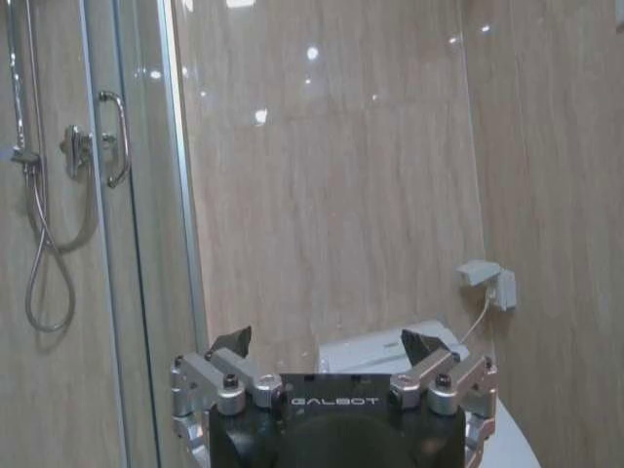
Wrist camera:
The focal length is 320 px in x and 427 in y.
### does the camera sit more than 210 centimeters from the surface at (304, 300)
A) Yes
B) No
B

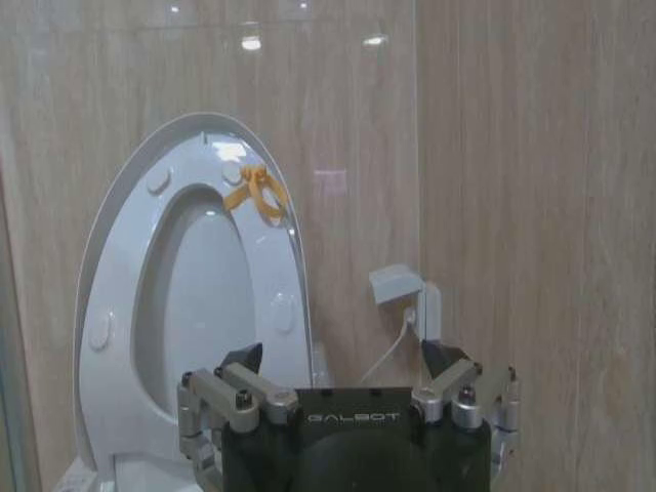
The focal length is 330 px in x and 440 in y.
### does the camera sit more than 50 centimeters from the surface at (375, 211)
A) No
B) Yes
B

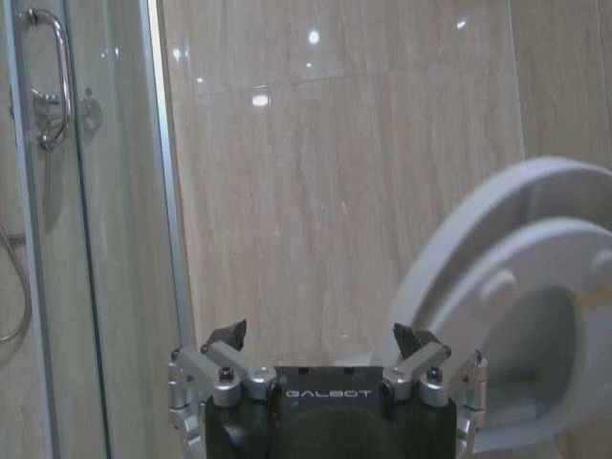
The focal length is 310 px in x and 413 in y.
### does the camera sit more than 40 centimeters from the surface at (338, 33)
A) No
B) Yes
B

